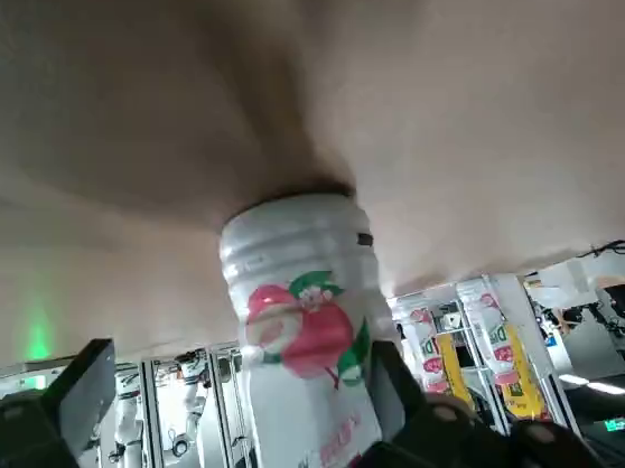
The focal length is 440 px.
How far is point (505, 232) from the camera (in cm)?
36.5
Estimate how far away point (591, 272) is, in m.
0.92
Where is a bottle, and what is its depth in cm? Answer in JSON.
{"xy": [300, 271], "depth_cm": 15.5}
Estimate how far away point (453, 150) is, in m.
0.15
